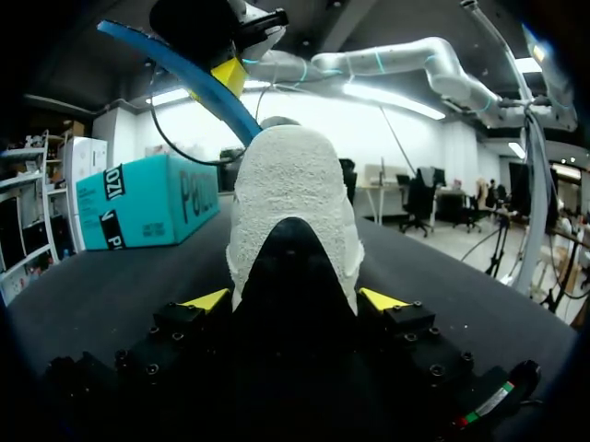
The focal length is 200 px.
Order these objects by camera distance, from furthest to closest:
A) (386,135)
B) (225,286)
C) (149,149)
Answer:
1. (386,135)
2. (149,149)
3. (225,286)

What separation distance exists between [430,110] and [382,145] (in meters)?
1.57

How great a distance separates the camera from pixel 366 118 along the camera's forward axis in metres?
3.12

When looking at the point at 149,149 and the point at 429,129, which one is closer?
the point at 149,149

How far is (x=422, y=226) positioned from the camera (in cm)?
274.1

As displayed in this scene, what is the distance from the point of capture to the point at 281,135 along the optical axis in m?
0.09

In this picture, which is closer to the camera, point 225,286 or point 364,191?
point 225,286

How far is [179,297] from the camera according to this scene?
0.475 ft

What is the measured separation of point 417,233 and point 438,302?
3217 millimetres

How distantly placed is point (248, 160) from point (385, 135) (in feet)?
13.19

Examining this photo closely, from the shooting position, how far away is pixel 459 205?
9.949 ft

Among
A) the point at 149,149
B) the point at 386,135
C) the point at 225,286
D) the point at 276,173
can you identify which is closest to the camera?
the point at 276,173

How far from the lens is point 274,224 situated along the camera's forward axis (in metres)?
0.09

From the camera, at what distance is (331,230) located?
90 mm

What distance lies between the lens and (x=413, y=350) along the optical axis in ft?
0.16

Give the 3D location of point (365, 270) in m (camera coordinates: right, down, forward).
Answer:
(0.074, 0.047, 0.194)

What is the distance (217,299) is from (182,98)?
3943 millimetres

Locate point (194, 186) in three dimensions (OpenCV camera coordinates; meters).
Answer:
(-0.231, -0.091, 0.400)

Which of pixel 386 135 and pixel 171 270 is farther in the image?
pixel 386 135

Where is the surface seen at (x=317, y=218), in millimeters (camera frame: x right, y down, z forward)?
(10, -3, 90)

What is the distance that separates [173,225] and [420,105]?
441.9cm

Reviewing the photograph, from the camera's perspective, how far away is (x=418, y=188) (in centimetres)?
244.4

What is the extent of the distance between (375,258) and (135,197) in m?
0.39
